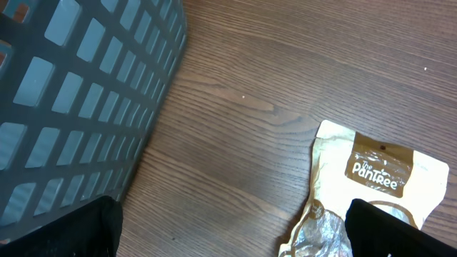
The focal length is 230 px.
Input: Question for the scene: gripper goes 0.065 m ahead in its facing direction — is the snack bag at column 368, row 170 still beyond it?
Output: yes
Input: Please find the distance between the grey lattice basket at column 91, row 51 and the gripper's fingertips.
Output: approximately 0.137 m
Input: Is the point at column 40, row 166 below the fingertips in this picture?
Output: no
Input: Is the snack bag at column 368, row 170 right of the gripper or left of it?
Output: right
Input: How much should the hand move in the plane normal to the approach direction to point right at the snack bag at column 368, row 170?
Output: 0.167 m right and 0.093 m down
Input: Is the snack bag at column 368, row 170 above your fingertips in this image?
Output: yes
